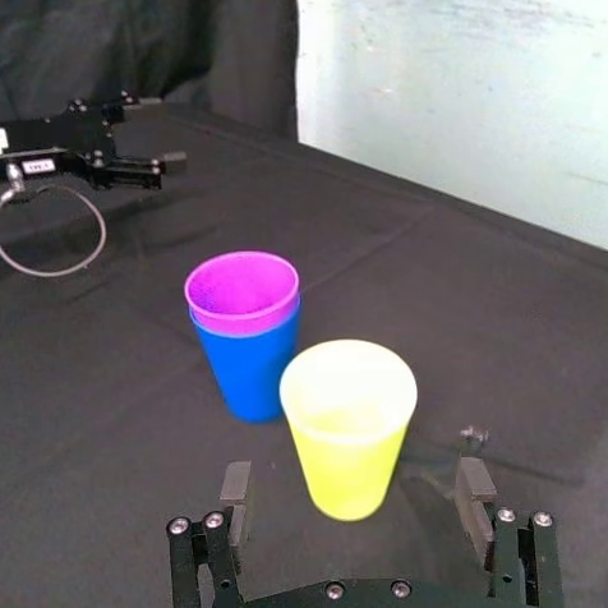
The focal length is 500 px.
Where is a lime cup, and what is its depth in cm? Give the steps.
Location: (349, 424)
Opposite edges: (313, 503), (365, 341)
Span in the image = sqrt((365 - 313)^2 + (503 - 341)^2) = 170 px
Actual span: about 9.4 cm
Distance = focal length * actual span / span in the image = 500 * 9.4 / 170 = 27.6 cm
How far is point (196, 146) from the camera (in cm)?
71.1
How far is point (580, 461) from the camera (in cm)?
29.8
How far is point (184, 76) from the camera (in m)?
0.89
